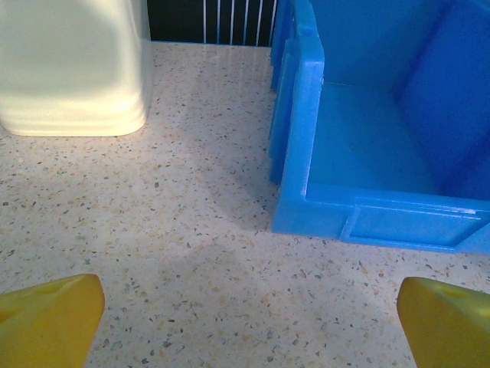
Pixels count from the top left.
wrist frame vert delta from the gripper's centerline to the pale block at [73, 69] - 5 cm up
depth to the pale block at [73, 69] - 21 cm
required lateral move for the pale block at [73, 69] - left
